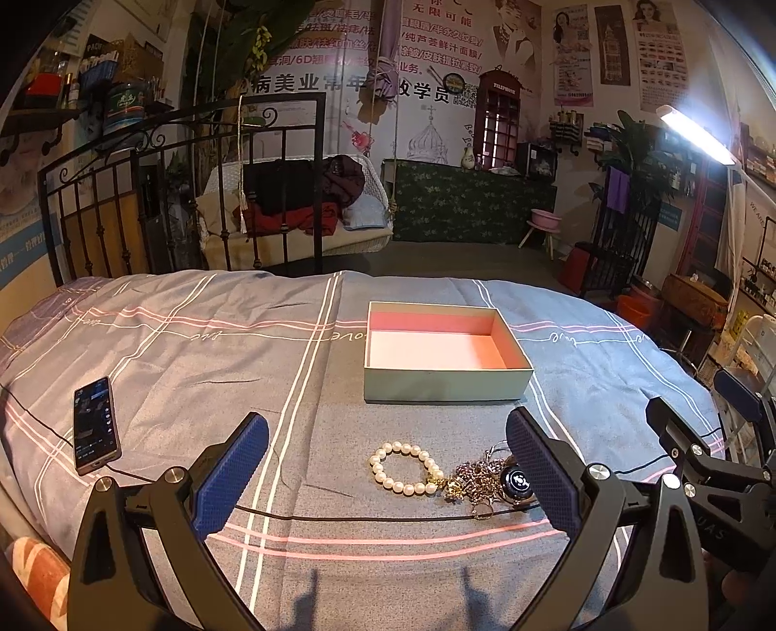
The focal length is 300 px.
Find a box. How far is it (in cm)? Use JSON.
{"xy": [427, 353], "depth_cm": 42.1}
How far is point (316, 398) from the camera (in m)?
0.34
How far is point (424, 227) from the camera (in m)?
2.59
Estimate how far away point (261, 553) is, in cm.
16.9
